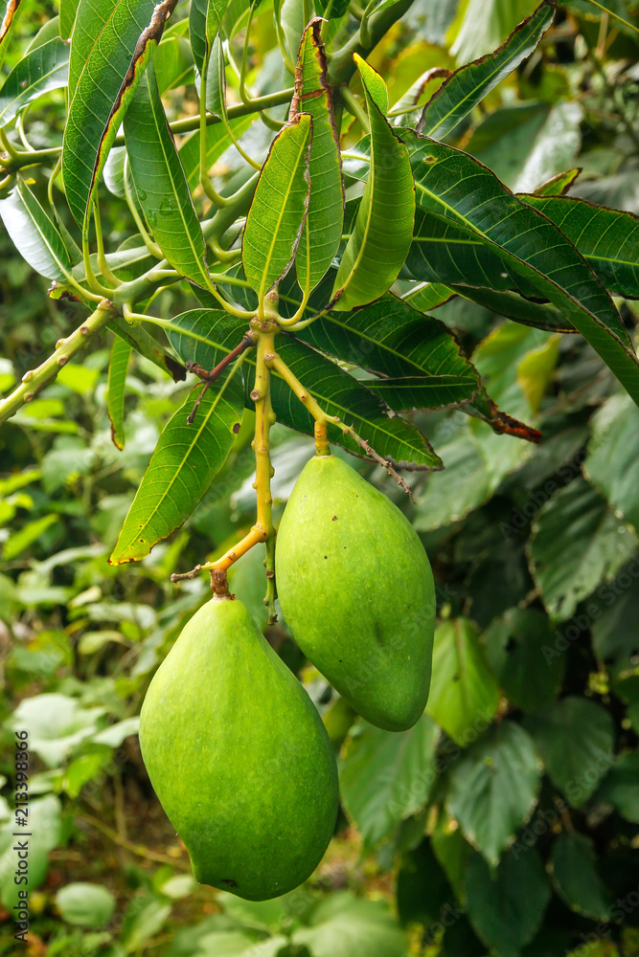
> Ignore everything else; how wide is the green mango at (238, 757)?
2.8 inches.
> Check which of the elongated leaf at (317, 384) and the mango leaf at (319, 162) is farther from the camera.
The elongated leaf.
> is the elongated leaf at (317, 384) thinner than 2 inches across
Yes or no?
Yes.
> Now find how far the green mango at (238, 757) is from the mango leaf at (319, 162).
9.4 inches.
> How long do you think the green mango at (238, 757) is?
4.6 inches.
